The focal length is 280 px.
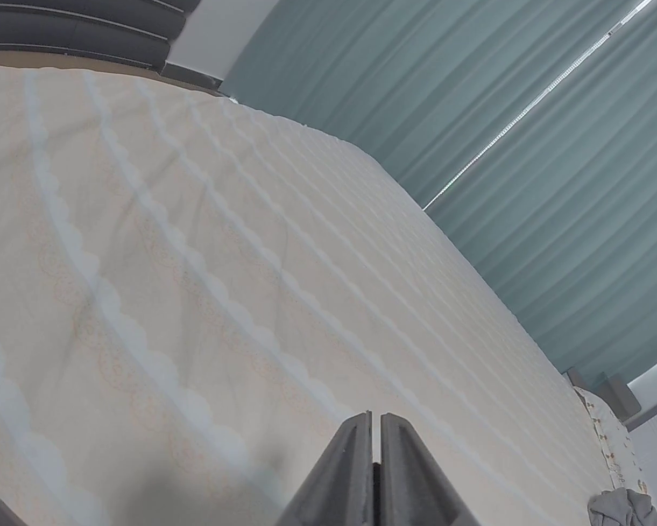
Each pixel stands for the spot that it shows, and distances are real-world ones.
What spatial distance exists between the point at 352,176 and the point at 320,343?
1.789 ft

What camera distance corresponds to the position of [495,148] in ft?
4.043

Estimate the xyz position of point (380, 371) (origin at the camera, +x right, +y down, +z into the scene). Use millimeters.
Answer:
(50, 108, 262)

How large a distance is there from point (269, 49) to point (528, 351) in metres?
2.381

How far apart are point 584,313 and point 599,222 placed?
1.749 feet

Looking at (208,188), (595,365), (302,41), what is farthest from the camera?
(302,41)

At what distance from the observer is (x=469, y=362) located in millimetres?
403

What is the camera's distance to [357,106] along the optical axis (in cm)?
156.9

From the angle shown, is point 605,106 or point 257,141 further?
point 605,106

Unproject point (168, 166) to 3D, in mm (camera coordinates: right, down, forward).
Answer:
(-169, -100, 270)

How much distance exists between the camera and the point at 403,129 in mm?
1466

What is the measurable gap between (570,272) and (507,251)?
38.8cm

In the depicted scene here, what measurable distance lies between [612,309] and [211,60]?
316.3 cm

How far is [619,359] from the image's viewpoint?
109.3 cm

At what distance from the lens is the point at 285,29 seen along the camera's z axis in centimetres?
164.8

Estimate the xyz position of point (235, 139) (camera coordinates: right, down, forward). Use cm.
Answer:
(-14.6, -18.8, 40.7)

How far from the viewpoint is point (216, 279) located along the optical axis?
21.8 cm

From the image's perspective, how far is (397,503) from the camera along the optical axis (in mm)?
48

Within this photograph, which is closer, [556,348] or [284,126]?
[284,126]

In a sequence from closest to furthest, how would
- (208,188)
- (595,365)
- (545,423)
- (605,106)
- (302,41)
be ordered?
(208,188)
(545,423)
(605,106)
(595,365)
(302,41)

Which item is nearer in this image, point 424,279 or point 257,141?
point 257,141

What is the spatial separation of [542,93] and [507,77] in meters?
0.204

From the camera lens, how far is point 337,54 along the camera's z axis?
5.061 feet
